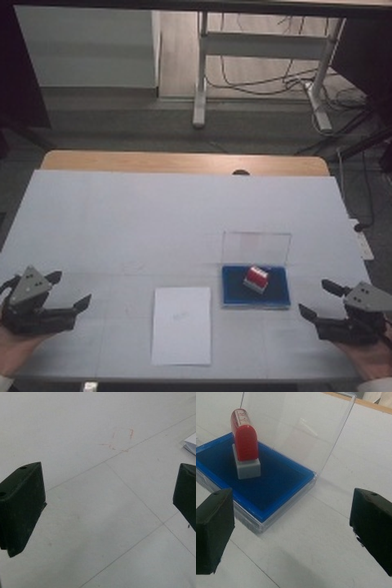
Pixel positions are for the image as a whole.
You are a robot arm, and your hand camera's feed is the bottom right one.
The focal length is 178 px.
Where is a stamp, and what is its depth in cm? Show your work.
Location: (244, 442)
Opposite edges: (241, 408), (248, 478)
Apparent size = sqrt((248 - 241)^2 + (478 - 408)^2) = 70 px
Real size: about 6.8 cm
Distance from the camera = focal length * real size / apparent size = 178 * 6.8 / 70 = 17.3 cm
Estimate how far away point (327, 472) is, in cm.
22.5
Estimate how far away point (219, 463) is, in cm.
20.1
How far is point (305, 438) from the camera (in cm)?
21.9
